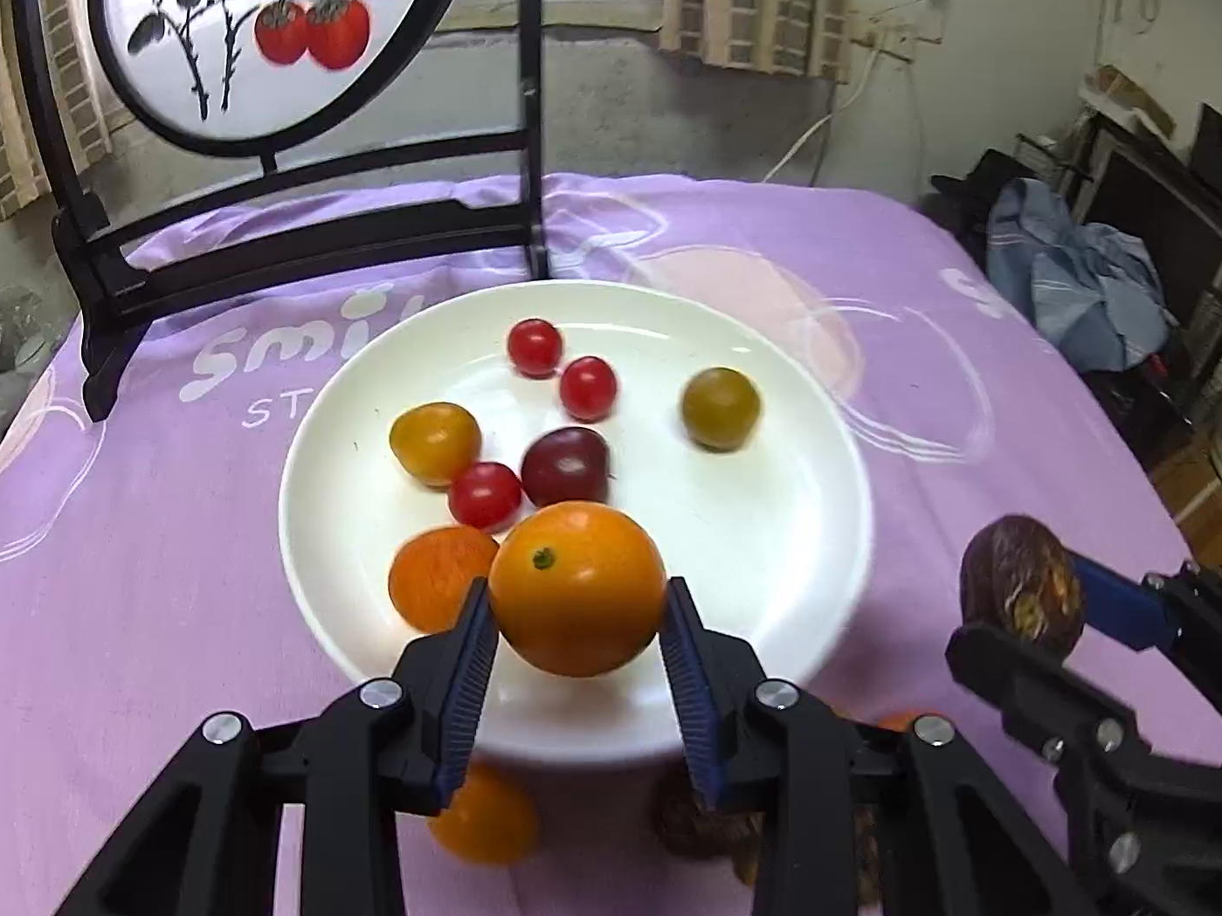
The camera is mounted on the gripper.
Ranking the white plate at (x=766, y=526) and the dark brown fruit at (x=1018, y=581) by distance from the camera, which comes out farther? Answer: The white plate
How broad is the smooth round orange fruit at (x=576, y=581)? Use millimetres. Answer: 37 mm
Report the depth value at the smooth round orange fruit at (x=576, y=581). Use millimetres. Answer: 104 mm
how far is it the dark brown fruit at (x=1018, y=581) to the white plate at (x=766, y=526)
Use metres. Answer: 0.139 m
